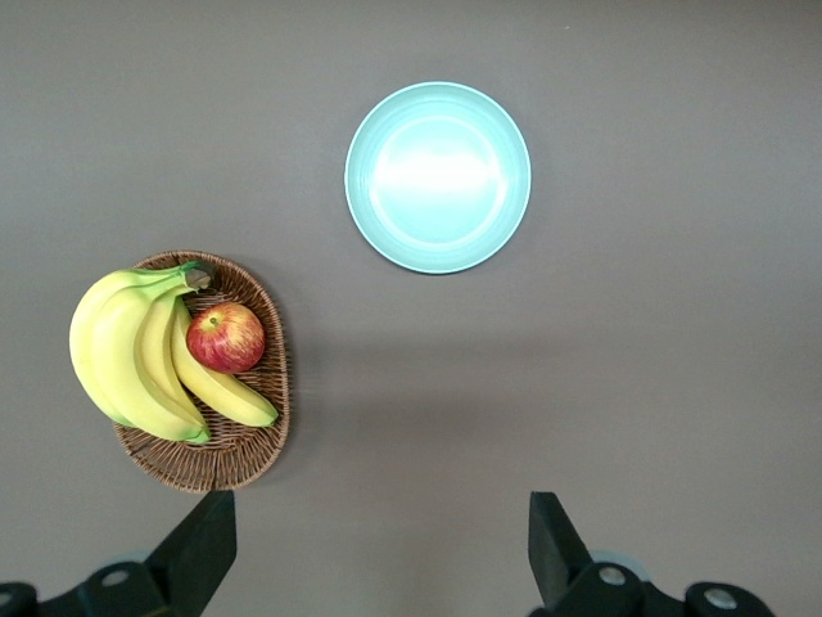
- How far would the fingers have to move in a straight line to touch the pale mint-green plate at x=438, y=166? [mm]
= 438
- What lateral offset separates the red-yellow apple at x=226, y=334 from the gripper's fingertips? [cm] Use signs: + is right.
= -18.1
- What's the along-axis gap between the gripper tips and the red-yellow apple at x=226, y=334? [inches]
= 13.4
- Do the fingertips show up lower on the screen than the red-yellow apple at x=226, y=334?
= yes
